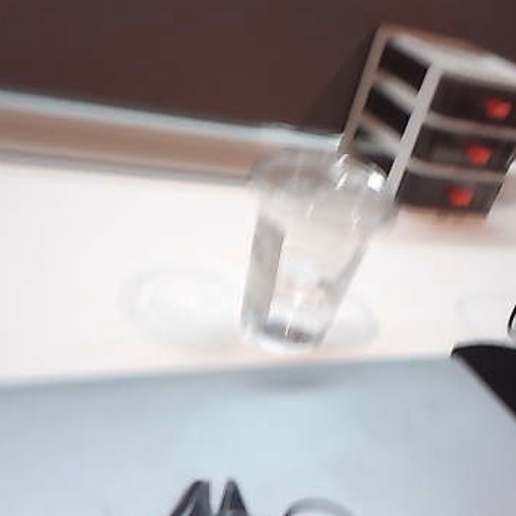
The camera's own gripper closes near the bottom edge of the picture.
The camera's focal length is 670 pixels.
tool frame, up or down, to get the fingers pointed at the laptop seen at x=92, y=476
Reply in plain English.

Move down.

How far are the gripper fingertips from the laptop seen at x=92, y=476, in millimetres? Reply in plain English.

Around 208 millimeters to the laptop seen at x=92, y=476.

